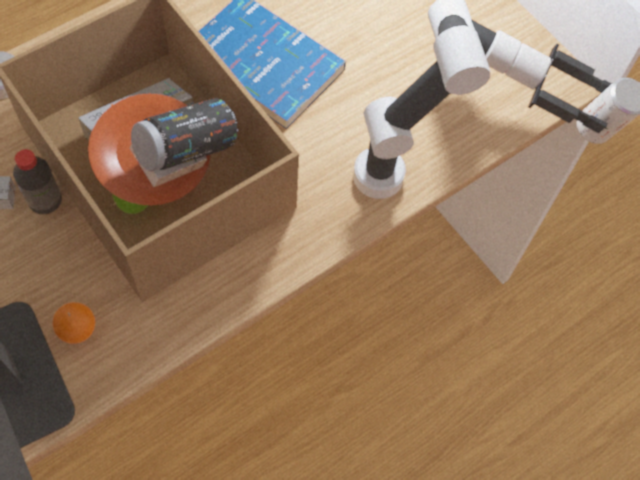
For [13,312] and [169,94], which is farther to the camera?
[169,94]

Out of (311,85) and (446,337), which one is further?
(446,337)

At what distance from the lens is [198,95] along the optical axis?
156.8 cm

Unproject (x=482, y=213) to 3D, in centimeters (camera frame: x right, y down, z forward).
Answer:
(42.1, -6.9, 228.1)

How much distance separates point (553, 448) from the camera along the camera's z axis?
2201mm

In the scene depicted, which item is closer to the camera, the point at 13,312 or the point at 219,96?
the point at 13,312

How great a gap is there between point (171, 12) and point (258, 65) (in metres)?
0.188

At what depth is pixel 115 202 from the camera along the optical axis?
4.683ft

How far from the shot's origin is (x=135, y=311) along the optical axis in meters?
1.383

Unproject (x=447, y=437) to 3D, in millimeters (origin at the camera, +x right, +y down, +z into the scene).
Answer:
(319, 494, 2201)

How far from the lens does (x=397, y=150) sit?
1.372 metres

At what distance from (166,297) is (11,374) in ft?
0.859

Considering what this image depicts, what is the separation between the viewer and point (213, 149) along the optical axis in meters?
1.352

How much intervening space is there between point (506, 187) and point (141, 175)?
3.323ft

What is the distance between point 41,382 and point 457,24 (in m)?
0.833

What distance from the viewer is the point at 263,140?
141.5 centimetres

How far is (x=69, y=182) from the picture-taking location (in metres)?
1.351
